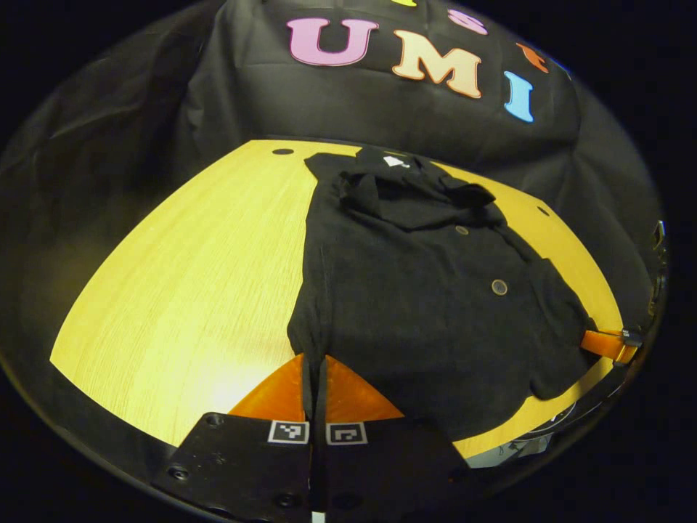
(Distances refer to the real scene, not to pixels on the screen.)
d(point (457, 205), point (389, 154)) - 27 centimeters
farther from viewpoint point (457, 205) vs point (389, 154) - point (389, 154)
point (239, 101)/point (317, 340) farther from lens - point (239, 101)
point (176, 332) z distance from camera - 14 centimeters
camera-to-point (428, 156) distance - 75 centimeters
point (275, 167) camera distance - 41 centimeters
